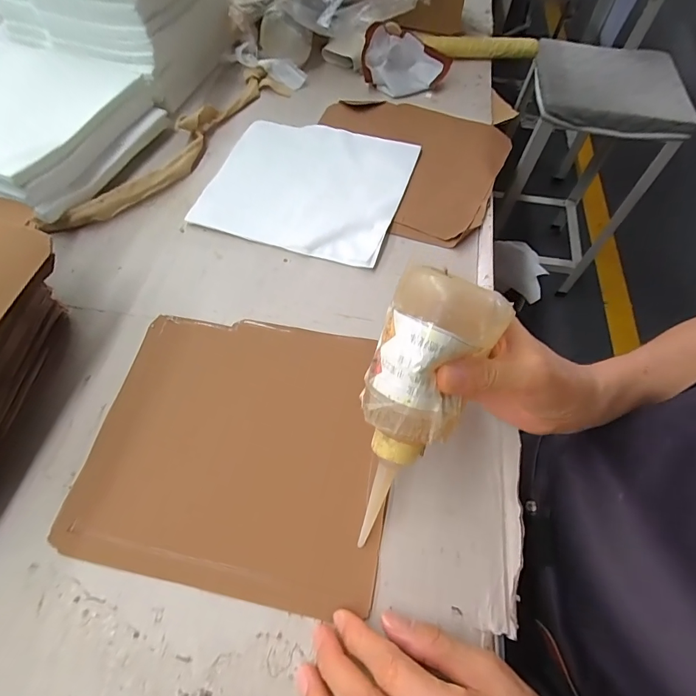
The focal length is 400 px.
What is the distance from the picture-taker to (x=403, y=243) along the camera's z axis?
1.329 feet

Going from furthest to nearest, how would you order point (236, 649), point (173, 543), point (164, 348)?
point (164, 348)
point (173, 543)
point (236, 649)

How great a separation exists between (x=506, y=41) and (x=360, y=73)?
0.717 ft

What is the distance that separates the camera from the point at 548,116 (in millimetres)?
876

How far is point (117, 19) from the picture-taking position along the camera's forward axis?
1.422 feet

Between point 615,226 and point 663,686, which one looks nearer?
point 663,686

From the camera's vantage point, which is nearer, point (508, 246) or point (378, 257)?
point (378, 257)

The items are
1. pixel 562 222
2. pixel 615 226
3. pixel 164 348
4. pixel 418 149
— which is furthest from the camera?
pixel 562 222

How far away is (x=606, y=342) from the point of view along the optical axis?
1.525m

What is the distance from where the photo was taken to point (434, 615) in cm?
25.0

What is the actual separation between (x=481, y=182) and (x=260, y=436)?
35.0cm

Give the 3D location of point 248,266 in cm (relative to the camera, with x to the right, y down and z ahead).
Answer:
(-9.7, -8.0, 39.3)

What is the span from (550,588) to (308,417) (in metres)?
0.223

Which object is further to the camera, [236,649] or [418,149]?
[418,149]

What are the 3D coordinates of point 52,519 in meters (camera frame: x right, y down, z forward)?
(-0.205, 0.119, 0.281)

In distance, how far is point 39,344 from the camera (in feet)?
1.035

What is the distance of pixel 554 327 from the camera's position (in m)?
1.459

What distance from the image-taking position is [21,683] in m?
0.237

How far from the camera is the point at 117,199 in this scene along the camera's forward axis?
0.421 m

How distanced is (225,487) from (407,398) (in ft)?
0.540

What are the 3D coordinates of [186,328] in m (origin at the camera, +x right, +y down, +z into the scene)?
(-0.142, -0.017, 0.354)

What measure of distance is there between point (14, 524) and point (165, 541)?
0.108 meters

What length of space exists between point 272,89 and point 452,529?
560mm
